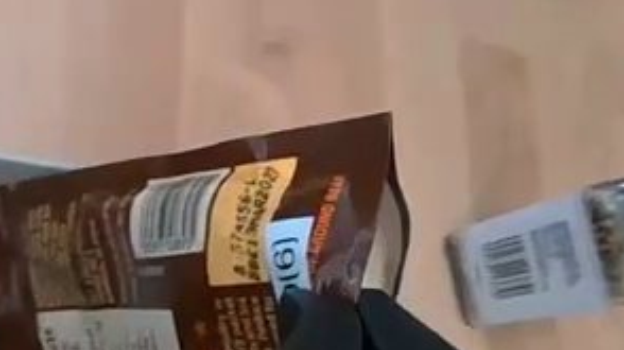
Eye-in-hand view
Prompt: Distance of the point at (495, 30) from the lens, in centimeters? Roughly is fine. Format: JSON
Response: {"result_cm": 36}

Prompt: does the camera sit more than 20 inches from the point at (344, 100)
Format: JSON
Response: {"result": false}

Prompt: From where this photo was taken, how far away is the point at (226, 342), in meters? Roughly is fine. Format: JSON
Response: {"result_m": 0.12}

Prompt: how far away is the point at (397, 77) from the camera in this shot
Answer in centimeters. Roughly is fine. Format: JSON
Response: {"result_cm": 31}

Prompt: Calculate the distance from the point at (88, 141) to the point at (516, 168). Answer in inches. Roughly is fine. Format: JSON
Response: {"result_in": 8}

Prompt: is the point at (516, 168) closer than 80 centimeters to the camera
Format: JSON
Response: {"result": true}

